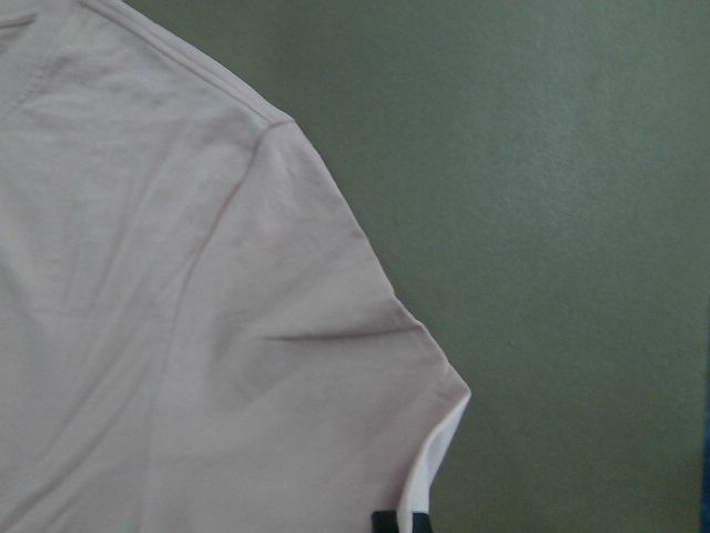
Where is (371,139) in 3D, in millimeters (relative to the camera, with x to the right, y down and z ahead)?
(7, -55, 227)

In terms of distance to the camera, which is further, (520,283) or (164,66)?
(164,66)

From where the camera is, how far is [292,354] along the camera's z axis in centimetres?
20.9

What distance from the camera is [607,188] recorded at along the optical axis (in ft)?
0.688

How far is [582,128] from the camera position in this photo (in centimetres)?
21.7

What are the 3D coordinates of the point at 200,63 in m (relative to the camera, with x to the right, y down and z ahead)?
(-0.074, -0.096, 0.244)

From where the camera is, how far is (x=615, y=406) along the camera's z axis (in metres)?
0.191

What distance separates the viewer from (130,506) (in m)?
0.195

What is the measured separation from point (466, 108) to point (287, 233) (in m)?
0.095

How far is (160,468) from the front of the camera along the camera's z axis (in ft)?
0.657

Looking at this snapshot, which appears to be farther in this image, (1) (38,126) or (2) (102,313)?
(1) (38,126)

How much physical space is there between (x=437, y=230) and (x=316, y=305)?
0.194 feet

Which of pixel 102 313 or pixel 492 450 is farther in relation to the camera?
pixel 102 313

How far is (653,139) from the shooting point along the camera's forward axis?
21.2 cm

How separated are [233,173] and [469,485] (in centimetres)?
16.1

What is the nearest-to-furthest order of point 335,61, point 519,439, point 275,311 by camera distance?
point 519,439, point 275,311, point 335,61

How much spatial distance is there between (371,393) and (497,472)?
0.055 meters

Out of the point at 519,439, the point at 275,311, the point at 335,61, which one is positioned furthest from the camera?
the point at 335,61

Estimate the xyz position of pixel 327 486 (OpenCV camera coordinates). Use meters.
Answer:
(-0.011, 0.085, 0.196)

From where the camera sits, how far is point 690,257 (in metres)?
0.200

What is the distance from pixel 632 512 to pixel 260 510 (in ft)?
0.447

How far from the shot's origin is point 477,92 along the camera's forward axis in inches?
8.89

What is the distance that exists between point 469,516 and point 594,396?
0.210ft
